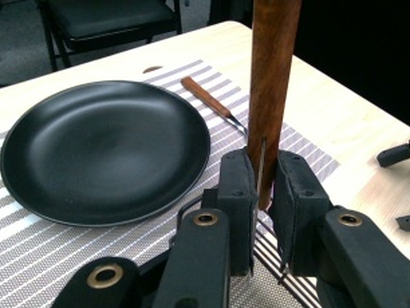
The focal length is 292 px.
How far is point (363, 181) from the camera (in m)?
0.373
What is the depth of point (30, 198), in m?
0.264
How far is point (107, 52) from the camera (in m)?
1.471
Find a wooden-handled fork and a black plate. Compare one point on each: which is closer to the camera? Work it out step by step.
Wooden-handled fork: at (213, 102), depth ≈ 40.7 cm
Black plate: at (105, 149), depth ≈ 33.0 cm
Compare the depths: 33.0 < 40.7
Closer to the camera: black plate
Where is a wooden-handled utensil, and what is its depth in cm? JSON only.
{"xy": [272, 80], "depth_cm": 8.0}
